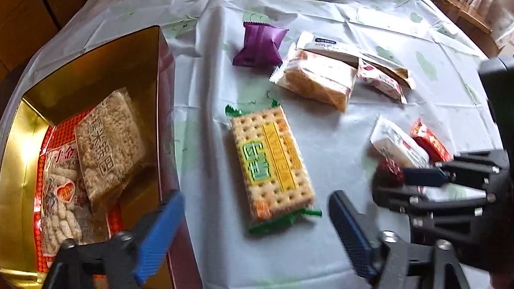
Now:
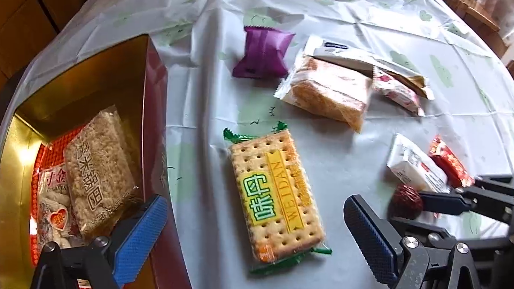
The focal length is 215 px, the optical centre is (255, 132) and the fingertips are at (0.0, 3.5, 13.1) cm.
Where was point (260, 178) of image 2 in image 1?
[257, 144]
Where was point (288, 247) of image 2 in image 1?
[282, 205]
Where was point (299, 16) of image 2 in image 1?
[293, 15]
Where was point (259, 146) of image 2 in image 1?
[256, 119]
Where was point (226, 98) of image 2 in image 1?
[227, 82]
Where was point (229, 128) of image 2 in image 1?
[230, 105]
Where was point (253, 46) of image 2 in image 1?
[251, 39]
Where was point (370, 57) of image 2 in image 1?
[356, 51]
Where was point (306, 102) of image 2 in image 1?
[297, 86]
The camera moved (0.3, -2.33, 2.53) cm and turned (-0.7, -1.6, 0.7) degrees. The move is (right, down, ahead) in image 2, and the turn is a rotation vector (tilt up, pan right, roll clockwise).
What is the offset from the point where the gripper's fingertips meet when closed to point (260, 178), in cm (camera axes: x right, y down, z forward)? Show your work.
Same point in image 1: (257, 144)
Lens distortion: small
Without the rotation = (257, 144) rotated by (0.7, 1.6, -0.7) degrees = (263, 141)
Parallax in y = 141 - 178 = -37 px
Pixels from centre = 141 - 132 = 9 px
Depth = (focal length * move down - pixels from centre * move ahead) / parallax = (215 * (-2.33) - 9 * 2.53) / (-37) = (-500.95 - 22.77) / (-37) = -523.72 / (-37) = 14.2 cm
Right of the camera = (x - centre x) * depth / focal length = (260 - 255) * 14.2 / 215 = 0.3 cm
Down from the camera = (y - centre y) * depth / focal length = (178 - 132) * 14.2 / 215 = 3.0 cm
From the fingertips = (right, down, depth) - fingertips = (0.3, 3.0, 14.2) - (0.0, 3.5, 13.1) = (0.3, -0.5, 1.1) cm
Is that point where the fingertips would close? maybe
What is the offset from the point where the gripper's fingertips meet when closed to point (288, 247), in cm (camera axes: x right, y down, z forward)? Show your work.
Same point in image 1: (282, 205)
Lens distortion: too large to triangulate
Depth by eye ≈ 12.2 cm
Right of the camera ≈ 2.1 cm
Down from the camera ≈ 7.3 cm
From the fingertips = (right, down, depth) - fingertips = (2.1, 7.3, 12.2) - (0.0, 3.5, 13.1) = (2.1, 3.8, -0.9) cm
Is that point where the fingertips would close? no
